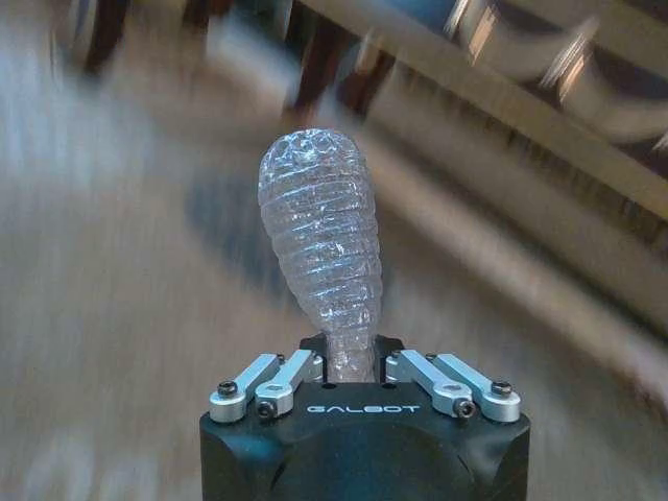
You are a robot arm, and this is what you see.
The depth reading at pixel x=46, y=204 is thirty-six centimetres.
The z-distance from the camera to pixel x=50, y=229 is thirty-four centimetres.
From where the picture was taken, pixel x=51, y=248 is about thirty-three centimetres away.
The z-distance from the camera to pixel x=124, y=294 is thirty-four centimetres.
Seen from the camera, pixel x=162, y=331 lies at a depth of thirty-five centimetres.
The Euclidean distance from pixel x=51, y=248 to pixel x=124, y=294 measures seven centimetres.
